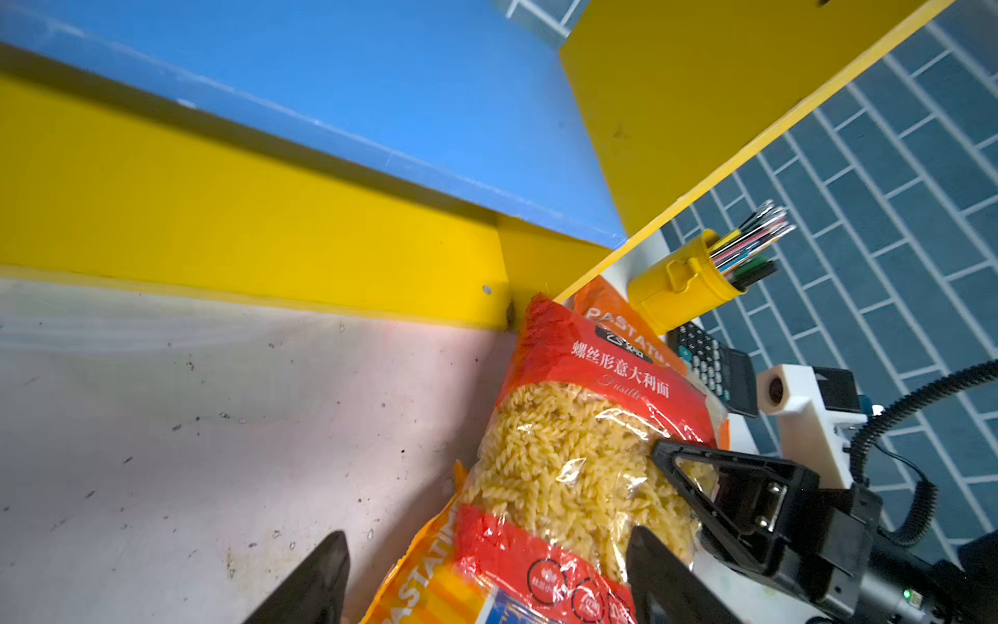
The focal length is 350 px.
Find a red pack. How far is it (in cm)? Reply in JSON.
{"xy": [566, 482], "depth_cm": 21.6}
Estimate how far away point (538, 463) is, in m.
0.22
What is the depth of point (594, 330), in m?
0.27
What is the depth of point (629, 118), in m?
0.26
